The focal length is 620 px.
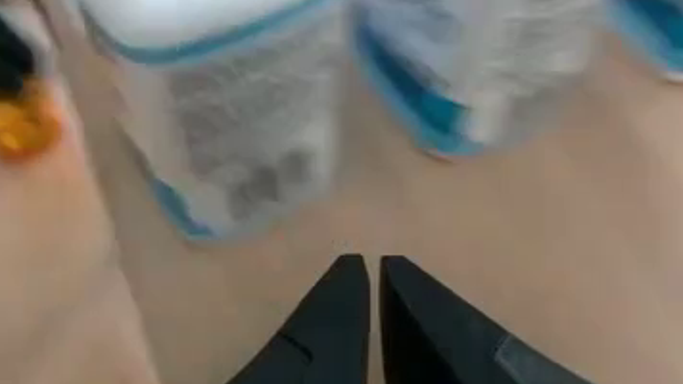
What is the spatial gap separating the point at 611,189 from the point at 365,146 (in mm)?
55

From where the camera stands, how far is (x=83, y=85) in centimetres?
14.9

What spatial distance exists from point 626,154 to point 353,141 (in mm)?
62

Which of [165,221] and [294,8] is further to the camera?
[165,221]

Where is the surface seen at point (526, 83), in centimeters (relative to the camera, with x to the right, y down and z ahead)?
(3.7, -2.2, 12.5)

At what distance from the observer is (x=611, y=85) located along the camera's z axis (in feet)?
0.508

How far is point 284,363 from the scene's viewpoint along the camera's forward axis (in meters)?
0.067

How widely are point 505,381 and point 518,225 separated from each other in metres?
0.071

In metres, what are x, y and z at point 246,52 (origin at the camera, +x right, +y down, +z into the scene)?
(-0.014, -0.020, 0.090)

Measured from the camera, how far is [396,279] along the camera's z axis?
93 mm

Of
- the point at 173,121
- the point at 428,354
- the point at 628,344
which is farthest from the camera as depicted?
the point at 628,344

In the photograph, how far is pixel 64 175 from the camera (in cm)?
30.5

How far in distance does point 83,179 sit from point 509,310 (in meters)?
0.245

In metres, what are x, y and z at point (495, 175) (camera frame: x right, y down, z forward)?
(0.034, -0.004, 0.138)

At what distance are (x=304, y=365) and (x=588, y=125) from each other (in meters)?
0.107

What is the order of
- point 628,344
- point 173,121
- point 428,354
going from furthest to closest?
1. point 628,344
2. point 173,121
3. point 428,354

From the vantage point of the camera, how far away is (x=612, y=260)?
128mm

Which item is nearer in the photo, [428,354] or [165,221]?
[428,354]

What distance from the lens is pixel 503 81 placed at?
12.1 centimetres

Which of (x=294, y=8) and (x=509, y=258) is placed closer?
(x=294, y=8)

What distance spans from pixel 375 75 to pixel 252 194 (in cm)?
4.3

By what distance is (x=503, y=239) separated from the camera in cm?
12.9

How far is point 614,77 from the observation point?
0.156 meters
